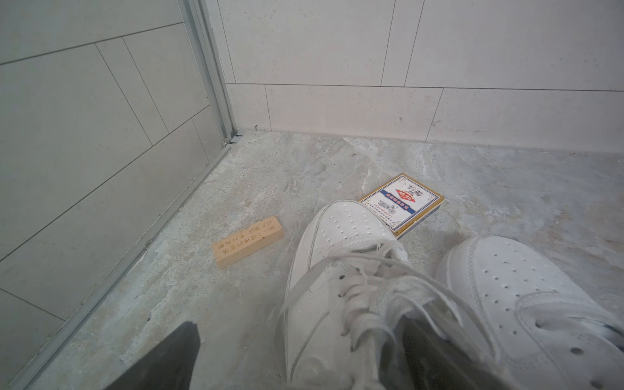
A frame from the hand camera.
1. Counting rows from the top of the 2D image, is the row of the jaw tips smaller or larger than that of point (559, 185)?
larger
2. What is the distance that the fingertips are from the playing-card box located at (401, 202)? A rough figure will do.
around 0.20 m
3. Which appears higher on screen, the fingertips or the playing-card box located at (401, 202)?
the playing-card box located at (401, 202)
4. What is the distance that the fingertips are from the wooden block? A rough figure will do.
around 0.15 m
